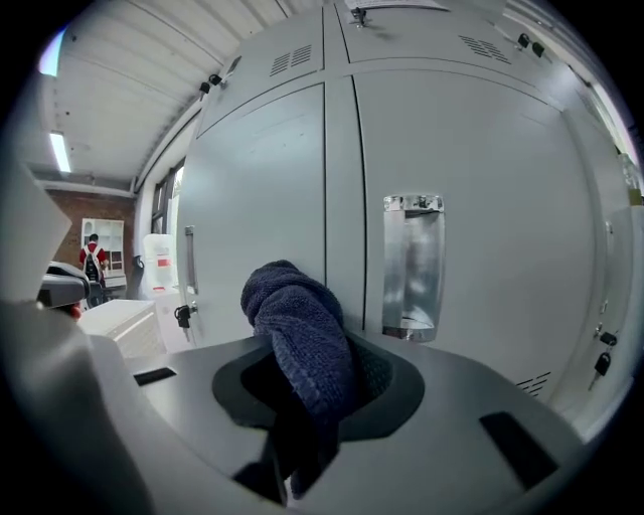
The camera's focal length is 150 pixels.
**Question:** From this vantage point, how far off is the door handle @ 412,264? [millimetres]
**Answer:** 96 mm.

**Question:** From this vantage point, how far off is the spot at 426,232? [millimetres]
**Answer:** 91 mm.

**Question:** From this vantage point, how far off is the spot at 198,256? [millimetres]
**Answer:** 185 mm.

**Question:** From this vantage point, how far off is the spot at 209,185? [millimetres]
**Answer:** 172 mm.

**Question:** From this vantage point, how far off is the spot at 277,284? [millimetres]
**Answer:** 102 mm.

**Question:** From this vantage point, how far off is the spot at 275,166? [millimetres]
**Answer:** 132 mm.

